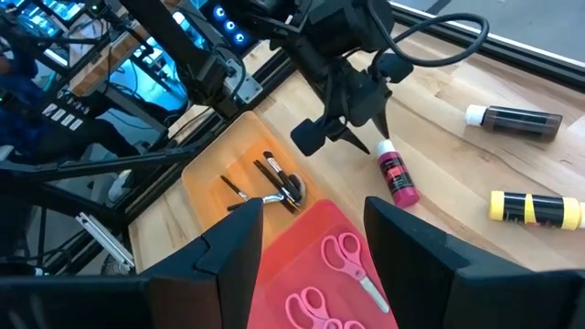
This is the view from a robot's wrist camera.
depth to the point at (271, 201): 20 inches
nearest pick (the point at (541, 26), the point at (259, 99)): the point at (259, 99)
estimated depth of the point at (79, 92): 55 inches
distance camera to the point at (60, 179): 21 inches
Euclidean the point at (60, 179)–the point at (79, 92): 43 inches
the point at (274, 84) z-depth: 26 inches
